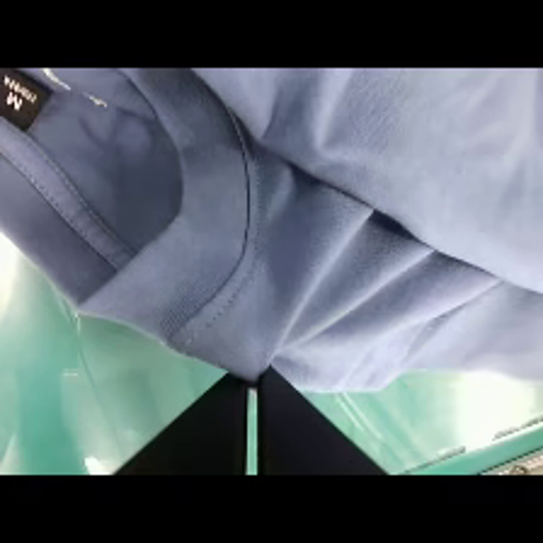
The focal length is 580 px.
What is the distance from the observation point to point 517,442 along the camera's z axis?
1.242 feet

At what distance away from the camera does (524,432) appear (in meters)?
0.38

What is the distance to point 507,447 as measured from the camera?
0.38 meters

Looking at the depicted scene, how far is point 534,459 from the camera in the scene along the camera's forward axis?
0.39m
